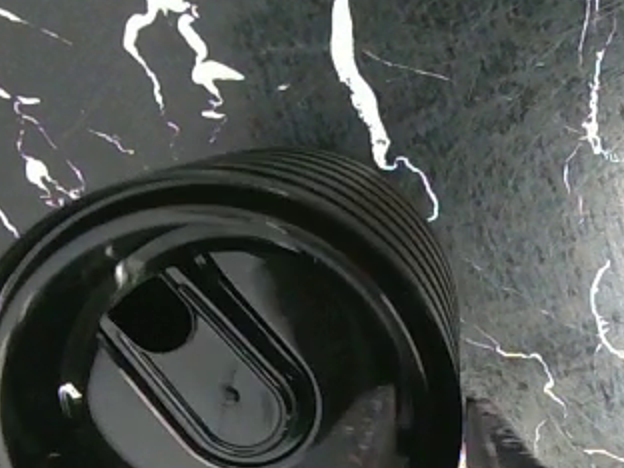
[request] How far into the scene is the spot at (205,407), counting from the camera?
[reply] Roughly 6.0 in.
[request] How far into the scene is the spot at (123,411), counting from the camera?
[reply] Roughly 6.1 in.
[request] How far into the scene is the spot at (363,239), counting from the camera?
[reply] Roughly 5.3 in.
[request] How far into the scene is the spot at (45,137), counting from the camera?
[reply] Roughly 9.2 in.
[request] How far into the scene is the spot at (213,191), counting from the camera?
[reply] Roughly 5.4 in.
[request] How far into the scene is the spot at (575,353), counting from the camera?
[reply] Roughly 8.5 in.
